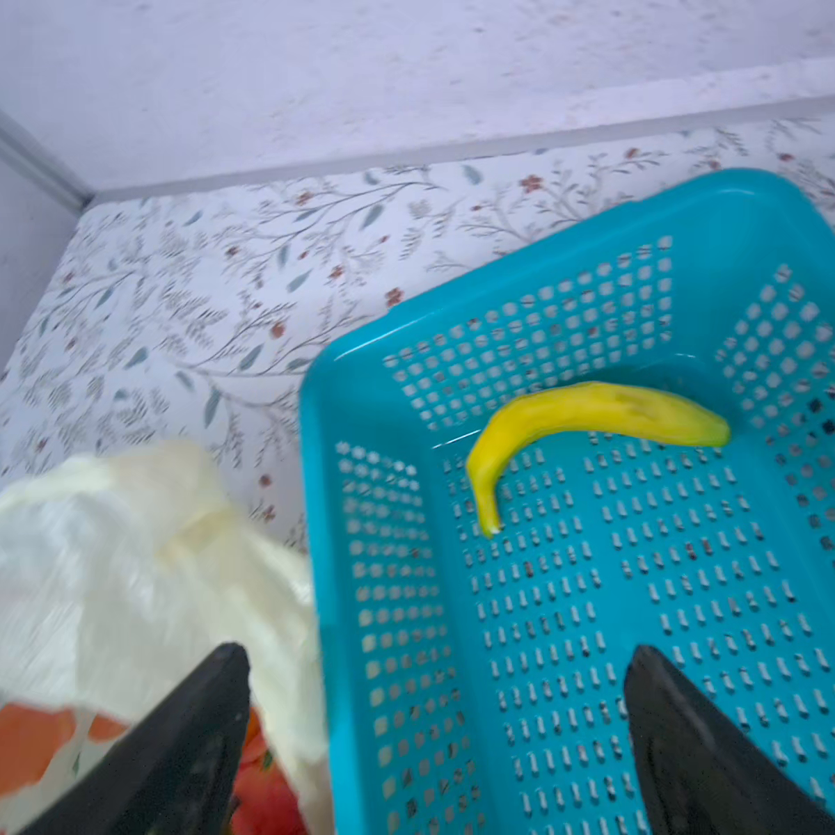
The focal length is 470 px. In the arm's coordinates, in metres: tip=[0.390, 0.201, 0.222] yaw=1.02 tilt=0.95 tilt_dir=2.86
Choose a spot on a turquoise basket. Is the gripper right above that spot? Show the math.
Turquoise basket: at (714, 181)
Spot straight below the gripper: (558, 649)
Offset right in the image ~ 0.108 m
Offset up in the image ~ 0.193 m
Image right, in the arm's axes = (cos(yaw), sin(yaw)) = (cos(1.02), sin(1.02)) = (0.523, 0.852)
Image up, in the arm's axes = (-sin(yaw), cos(yaw)) = (-0.852, 0.523)
Move = offset right * image right + offset up * image up = 0.108 * (0.523, 0.852) + 0.193 * (-0.852, 0.523) = (-0.108, 0.193) m
Target = tip + move = (0.390, 0.201) + (-0.108, 0.193) = (0.282, 0.394) m
Distance to move = sqrt((-0.108)**2 + 0.193**2) = 0.221 m
Lined up (within 0.02 m)? 0.221 >= 0.02, so no
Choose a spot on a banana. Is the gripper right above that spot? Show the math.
Banana: at (585, 419)
Spot straight below the gripper: (558, 649)
Offset right in the image ~ 0.032 m
Offset up in the image ~ 0.117 m
Image right, in the arm's axes = (cos(yaw), sin(yaw)) = (cos(1.02), sin(1.02)) = (0.523, 0.852)
Image up, in the arm's axes = (-sin(yaw), cos(yaw)) = (-0.852, 0.523)
Move = offset right * image right + offset up * image up = 0.032 * (0.523, 0.852) + 0.117 * (-0.852, 0.523) = (-0.083, 0.088) m
Target = tip + move = (0.390, 0.201) + (-0.083, 0.088) = (0.307, 0.289) m
Distance to move = sqrt((-0.083)**2 + 0.088**2) = 0.121 m
Lined up (within 0.02 m)? 0.121 >= 0.02, so no
